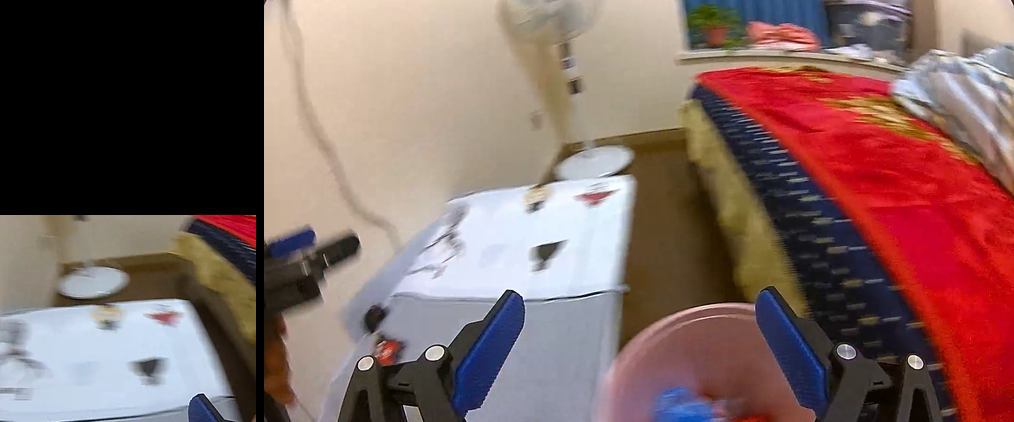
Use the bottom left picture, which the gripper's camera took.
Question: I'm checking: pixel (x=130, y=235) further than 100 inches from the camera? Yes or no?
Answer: No.

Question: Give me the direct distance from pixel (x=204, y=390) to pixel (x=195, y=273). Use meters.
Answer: Approximately 0.764 meters.

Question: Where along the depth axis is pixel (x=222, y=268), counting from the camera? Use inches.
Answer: Approximately 31.6 inches.

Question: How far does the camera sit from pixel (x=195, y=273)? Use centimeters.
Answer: Approximately 106.3 centimeters.

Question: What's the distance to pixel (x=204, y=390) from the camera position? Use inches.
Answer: Approximately 15.4 inches.

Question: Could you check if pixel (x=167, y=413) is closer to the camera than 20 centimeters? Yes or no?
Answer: No.

